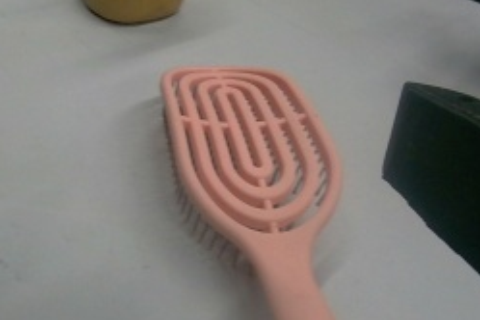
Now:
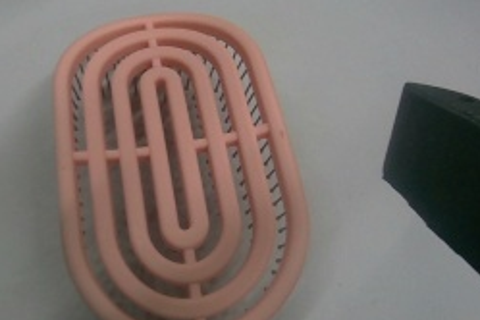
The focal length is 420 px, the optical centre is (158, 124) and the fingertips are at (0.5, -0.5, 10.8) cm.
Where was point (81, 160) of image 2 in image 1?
[187, 122]
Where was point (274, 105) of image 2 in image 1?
[307, 107]
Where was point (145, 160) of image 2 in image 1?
[226, 130]
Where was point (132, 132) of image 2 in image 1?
[215, 114]
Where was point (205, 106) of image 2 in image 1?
[261, 106]
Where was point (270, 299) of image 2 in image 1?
[318, 219]
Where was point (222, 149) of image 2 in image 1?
[277, 127]
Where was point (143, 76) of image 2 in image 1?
[217, 90]
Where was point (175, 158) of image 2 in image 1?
[246, 131]
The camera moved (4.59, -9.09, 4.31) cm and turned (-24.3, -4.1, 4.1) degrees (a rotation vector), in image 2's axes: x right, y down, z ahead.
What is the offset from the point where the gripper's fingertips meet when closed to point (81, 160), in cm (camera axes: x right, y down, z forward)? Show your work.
Match in image 1: (187, 122)
Lens distortion: small
Without the rotation = (187, 122) rotated by (24.3, 4.1, -4.1) degrees = (215, -72)
Parallax in y = -72 − 160 = -232 px
Pixels from centre = -72 − 124 = -196 px
Depth = (focal length × move down − pixels from centre × move ahead) / parallax = (420 × (-9.09) − (-196) × 4.31) / (-232) = (-3817.8 − (-844.76)) / (-232) = -2973.04 / (-232) = 12.8 cm
Right of the camera = (x − centre x) × depth / focal length = (81 − 158) × 12.8 / 420 = -2.3 cm
Down from the camera = (y − centre y) × depth / focal length = (160 − 124) × 12.8 / 420 = 1.1 cm
From the fingertips = (right, down, depth) − fingertips = (-2.3, 1.1, 12.8) − (0.5, -0.5, 10.8) = (-2.8, 1.6, 2.0) cm
Between the fingers? no
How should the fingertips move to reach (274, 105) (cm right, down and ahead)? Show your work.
Match in image 1: (307, 107)
Lens distortion: small
Without the rotation = (307, 107) rotated by (24.3, 4.1, -4.1) degrees = (355, -105)
Parallax in y = -105 − 105 = -210 px
Pixels from centre = -105 − 124 = -229 px
Depth = (focal length × move down − pixels from centre × move ahead) / parallax = (420 × (-9.09) − (-229) × 4.31) / (-210) = (-3817.8 − (-986.99)) / (-210) = -2830.81 / (-210) = 13.5 cm
Right of the camera = (x − centre x) × depth / focal length = (274 − 158) × 13.5 / 420 = 3.7 cm
Down from the camera = (y − centre y) × depth / focal length = (105 − 124) × 13.5 / 420 = -0.6 cm
From the fingertips = (right, down, depth) − fingertips = (3.7, -0.6, 13.5) − (0.5, -0.5, 10.8) = (3.2, -0.1, 2.7) cm
Between the fingers? no
